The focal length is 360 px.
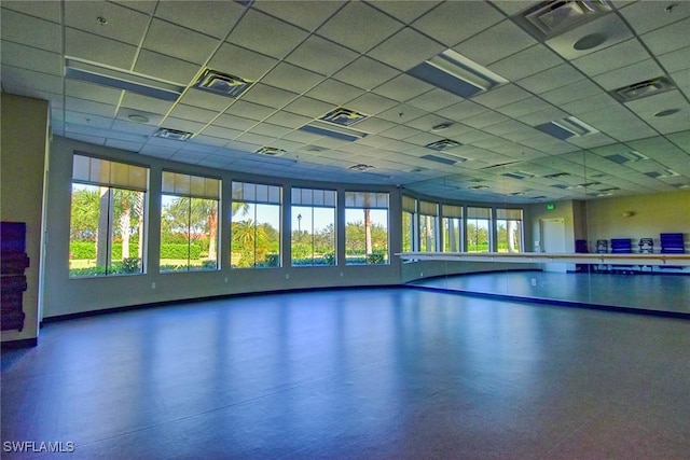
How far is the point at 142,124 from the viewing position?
19.7 feet

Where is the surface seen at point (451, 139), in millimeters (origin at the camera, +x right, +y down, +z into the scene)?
(1990, -1697, 6785)

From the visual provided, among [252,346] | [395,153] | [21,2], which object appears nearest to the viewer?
[21,2]

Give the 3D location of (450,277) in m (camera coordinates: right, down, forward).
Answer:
(3.07, 1.39, 10.59)

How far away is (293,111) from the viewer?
5.47 meters

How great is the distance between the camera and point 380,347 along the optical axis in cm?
469

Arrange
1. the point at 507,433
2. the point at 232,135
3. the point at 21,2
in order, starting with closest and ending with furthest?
the point at 507,433 → the point at 21,2 → the point at 232,135

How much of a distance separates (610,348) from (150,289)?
8.50 meters

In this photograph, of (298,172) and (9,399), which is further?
(298,172)

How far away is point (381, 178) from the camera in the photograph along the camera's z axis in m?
10.6

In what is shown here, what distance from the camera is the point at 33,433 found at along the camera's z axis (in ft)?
8.48

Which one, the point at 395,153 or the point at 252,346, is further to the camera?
the point at 395,153

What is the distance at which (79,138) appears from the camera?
6859 mm

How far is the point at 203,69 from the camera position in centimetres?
419

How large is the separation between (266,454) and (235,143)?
19.7ft

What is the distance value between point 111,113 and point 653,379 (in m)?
7.56

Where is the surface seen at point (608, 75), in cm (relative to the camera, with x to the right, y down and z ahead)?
(312, -183, 429)

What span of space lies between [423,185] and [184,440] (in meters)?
9.96

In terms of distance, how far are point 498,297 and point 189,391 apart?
25.4ft

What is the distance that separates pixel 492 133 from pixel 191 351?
5.87m

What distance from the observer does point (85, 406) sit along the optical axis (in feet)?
9.89

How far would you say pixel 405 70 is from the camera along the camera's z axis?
4.21 m

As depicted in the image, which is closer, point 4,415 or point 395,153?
point 4,415
